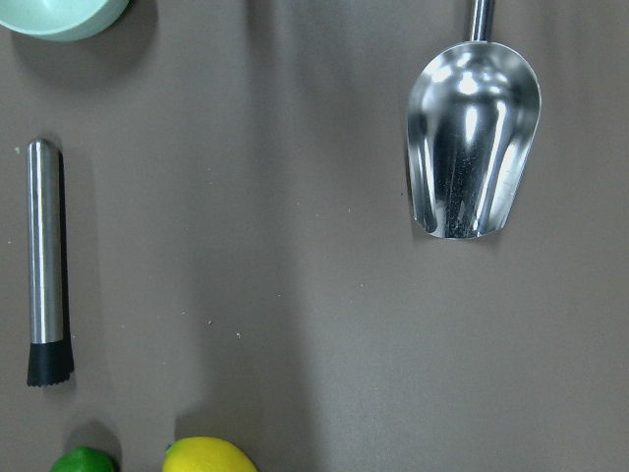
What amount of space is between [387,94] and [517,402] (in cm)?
27.3

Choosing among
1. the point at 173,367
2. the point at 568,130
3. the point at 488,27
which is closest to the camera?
the point at 488,27

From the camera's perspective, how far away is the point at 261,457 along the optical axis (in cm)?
38.6

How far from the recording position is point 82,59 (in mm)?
397

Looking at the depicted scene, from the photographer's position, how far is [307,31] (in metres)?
0.38

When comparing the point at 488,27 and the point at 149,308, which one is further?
the point at 149,308

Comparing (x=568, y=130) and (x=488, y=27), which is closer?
(x=488, y=27)

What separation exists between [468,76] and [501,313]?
0.618 ft

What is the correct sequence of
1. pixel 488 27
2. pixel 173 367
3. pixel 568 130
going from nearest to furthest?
1. pixel 488 27
2. pixel 568 130
3. pixel 173 367

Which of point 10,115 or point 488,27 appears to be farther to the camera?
point 10,115

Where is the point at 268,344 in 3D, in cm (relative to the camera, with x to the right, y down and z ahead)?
(-4.0, 9.3, 38.5)

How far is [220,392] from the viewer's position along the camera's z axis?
38.8 cm

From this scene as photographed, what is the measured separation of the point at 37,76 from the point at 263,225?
0.794 feet

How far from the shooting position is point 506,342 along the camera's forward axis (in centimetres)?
37.0

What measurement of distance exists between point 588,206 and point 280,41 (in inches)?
11.25

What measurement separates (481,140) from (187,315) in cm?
27.8

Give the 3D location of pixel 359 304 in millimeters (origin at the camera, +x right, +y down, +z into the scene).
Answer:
(36, 58, 379)

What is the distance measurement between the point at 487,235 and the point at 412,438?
0.585 feet

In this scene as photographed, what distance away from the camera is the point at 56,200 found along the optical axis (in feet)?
1.28

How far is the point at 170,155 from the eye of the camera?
39.1 centimetres

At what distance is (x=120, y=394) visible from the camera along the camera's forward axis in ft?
1.30

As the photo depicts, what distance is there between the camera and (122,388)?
1.297 feet

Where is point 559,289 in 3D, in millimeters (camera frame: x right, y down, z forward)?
(197, 44, 366)
